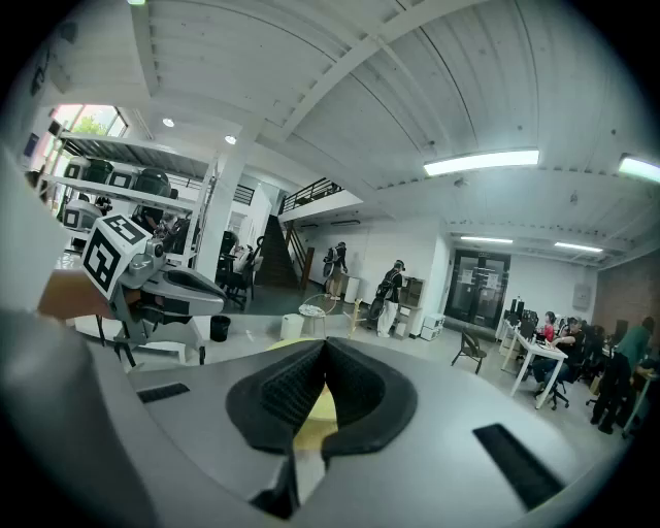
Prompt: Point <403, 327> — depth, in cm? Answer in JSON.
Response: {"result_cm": 282.7}

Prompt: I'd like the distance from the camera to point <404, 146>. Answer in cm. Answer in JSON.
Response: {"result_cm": 161.4}

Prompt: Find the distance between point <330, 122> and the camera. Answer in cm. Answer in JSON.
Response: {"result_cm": 151.1}

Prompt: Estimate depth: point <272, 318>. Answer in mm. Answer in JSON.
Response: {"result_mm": 2166}

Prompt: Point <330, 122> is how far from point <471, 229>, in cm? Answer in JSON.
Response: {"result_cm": 372.1}

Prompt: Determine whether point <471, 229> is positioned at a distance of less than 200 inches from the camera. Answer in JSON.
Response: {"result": true}

